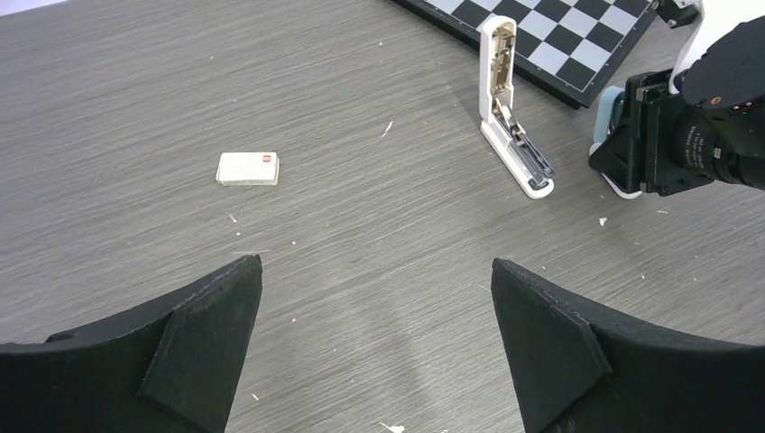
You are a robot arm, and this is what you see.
In real life, the small white staple box is about 6.0 cm long.
The real width of the small white staple box is roughly 3.3 cm.
The small white staple box has a depth from the camera of 38.7 cm.
The range from the camera to the stapler is 38.3 cm.
